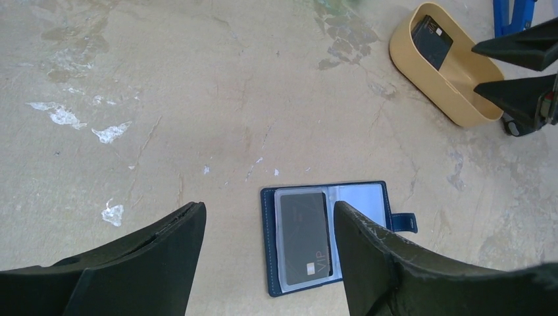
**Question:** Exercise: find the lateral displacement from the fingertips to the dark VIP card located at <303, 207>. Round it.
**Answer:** right by 3 centimeters

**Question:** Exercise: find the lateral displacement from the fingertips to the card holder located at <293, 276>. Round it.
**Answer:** right by 2 centimeters

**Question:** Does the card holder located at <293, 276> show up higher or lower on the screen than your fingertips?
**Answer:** lower

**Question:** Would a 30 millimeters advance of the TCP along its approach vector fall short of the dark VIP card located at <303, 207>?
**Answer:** yes

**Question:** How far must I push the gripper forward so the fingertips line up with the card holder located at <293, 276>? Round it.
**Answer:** 2 centimeters

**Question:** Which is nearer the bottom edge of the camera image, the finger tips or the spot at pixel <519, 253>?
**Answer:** the spot at pixel <519, 253>

